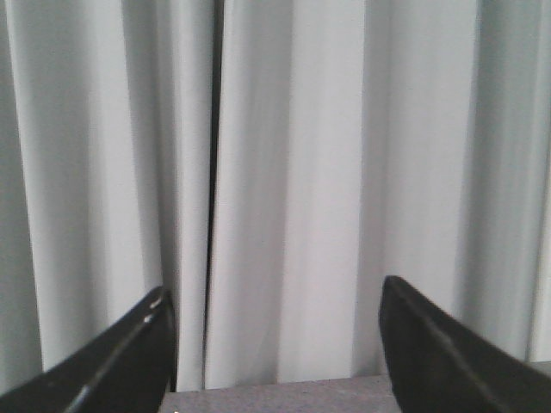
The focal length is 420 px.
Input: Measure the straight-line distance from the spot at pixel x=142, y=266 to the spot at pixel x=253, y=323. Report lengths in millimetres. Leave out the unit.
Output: 199
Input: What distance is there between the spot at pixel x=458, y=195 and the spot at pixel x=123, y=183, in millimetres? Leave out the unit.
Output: 497
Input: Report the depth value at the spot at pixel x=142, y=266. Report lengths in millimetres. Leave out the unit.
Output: 613
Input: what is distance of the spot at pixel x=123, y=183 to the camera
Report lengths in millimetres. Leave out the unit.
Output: 598
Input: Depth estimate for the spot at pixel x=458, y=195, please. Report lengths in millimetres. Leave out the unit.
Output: 652
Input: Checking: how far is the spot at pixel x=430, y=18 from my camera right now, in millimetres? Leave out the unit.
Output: 620
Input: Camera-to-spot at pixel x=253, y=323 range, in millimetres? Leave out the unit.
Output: 680
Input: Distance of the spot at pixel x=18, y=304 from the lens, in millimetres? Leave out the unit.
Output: 650
